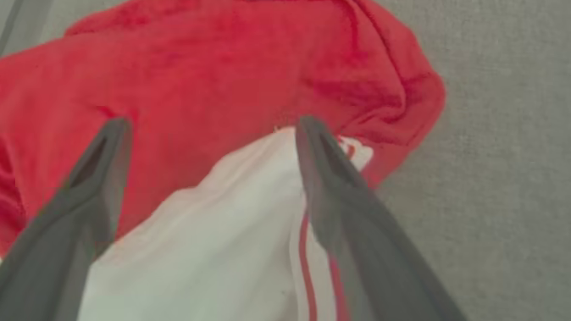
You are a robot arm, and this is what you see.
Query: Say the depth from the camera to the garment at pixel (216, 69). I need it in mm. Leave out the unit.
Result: 171
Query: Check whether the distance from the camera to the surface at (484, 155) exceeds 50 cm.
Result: No.
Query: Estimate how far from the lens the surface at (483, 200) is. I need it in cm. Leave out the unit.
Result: 21.0
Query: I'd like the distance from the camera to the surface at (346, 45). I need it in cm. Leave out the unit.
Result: 18.4
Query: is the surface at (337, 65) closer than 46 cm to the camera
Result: Yes.
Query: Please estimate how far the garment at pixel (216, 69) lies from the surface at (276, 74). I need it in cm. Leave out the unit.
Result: 2.6
